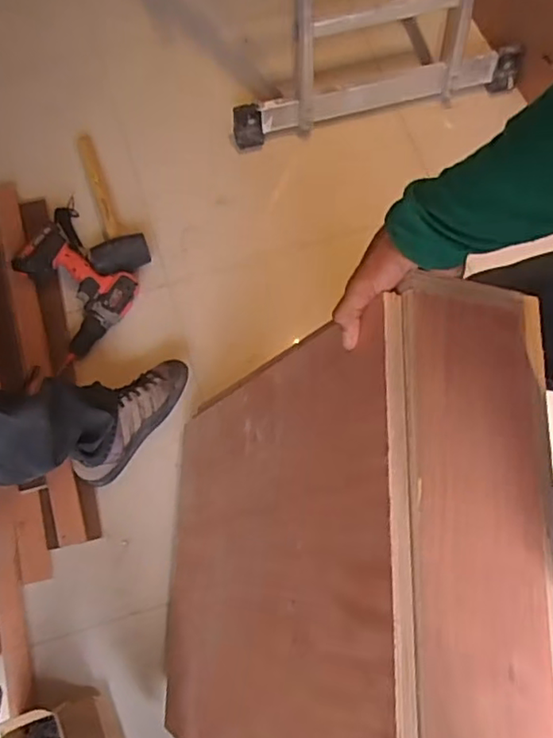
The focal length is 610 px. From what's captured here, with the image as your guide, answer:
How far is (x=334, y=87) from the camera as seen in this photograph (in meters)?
1.290

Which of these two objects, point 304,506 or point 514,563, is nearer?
point 514,563

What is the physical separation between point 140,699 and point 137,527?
0.922 feet

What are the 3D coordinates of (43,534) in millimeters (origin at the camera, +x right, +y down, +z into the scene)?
(-415, 294, 1054)

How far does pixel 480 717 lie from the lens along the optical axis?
0.477 meters

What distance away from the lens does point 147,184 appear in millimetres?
1262

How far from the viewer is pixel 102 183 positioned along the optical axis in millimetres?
1251

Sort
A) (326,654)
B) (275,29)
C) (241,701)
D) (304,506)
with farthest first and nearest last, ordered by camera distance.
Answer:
1. (275,29)
2. (241,701)
3. (304,506)
4. (326,654)

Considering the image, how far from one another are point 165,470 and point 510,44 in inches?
43.06

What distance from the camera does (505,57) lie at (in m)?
1.311

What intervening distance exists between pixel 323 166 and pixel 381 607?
3.405 ft

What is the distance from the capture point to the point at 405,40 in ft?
4.540

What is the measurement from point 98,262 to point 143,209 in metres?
0.149

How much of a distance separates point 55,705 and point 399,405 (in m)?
0.827

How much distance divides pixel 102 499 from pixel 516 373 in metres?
0.785

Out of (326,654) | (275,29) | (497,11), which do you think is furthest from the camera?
(275,29)

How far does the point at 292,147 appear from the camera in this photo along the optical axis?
131.7cm

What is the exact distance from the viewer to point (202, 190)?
1.274 m

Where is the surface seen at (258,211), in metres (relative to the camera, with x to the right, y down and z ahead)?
(-0.039, -0.328, 1.286)

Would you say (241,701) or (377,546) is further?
(241,701)

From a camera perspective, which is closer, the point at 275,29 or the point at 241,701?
the point at 241,701

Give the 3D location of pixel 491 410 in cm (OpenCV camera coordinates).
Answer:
(18.5, 3.6, 55.0)

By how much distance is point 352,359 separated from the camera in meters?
0.581
